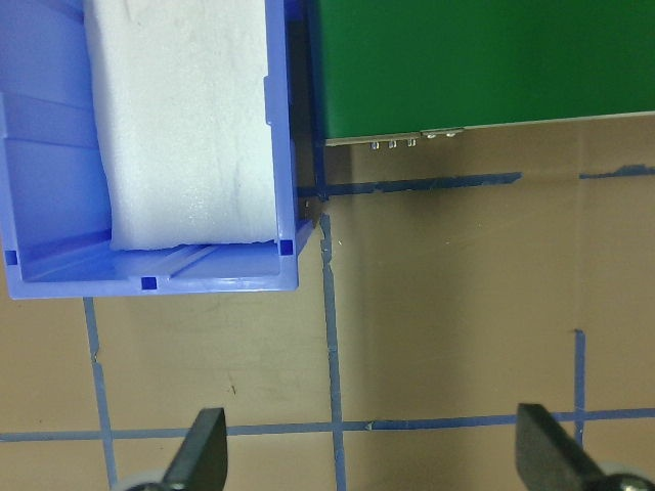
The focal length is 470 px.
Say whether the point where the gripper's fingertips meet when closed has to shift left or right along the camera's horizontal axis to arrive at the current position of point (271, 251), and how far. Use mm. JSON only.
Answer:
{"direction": "left", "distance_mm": 62}

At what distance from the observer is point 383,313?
463 mm

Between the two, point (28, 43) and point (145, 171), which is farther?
point (145, 171)

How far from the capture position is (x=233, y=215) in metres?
0.419

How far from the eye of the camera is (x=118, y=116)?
409 millimetres

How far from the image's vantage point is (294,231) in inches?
12.35

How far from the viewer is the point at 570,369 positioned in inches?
18.34

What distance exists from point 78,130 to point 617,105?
0.426m

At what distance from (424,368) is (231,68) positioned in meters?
0.331

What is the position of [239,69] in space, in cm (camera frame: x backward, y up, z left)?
(-40.1, 15.1, 7.6)

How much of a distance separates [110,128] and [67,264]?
0.125 metres

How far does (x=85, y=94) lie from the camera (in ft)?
1.325

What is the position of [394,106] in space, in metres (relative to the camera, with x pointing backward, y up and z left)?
(-0.361, 0.107, -0.049)

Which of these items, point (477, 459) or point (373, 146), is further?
point (477, 459)

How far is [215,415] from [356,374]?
0.349 m

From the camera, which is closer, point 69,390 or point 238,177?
point 238,177

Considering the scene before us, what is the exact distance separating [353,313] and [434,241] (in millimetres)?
104

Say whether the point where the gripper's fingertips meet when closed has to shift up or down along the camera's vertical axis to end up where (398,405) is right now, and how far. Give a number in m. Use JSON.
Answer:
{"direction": "down", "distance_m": 0.102}

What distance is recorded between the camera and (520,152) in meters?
0.435

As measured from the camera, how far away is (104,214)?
0.427 meters

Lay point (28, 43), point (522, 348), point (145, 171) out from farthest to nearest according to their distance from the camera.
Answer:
point (522, 348) > point (145, 171) > point (28, 43)

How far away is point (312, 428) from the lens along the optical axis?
48.4 cm

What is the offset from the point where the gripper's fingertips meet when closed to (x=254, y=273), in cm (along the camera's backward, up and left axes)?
(-16.6, 3.9, 6.5)

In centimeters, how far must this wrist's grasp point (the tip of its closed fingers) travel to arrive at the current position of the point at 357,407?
33.6

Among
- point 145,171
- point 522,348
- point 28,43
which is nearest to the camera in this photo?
point 28,43

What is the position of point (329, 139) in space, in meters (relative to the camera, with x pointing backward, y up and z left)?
(-0.368, 0.084, 0.001)

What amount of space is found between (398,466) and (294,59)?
1.350 ft
